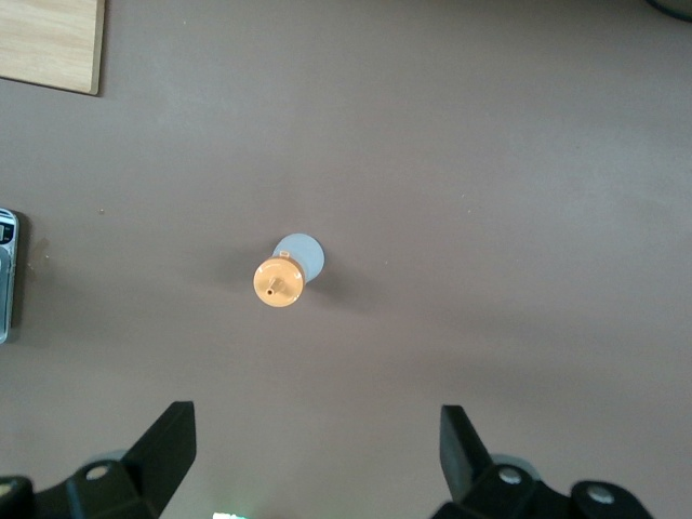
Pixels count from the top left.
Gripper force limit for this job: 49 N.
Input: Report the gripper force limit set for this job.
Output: The gripper force limit is 49 N.
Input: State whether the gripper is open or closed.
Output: It is open.
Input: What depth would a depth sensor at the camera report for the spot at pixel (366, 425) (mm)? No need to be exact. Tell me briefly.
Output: Approximately 644 millimeters.
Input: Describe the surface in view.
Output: It is a plain, smooth grey surface.
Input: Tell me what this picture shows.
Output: A small pale blue item with a yellow-orange top stands on a grey surface between two black gripper fingers, with a light wooden piece and part of a bluish object at the left edge.
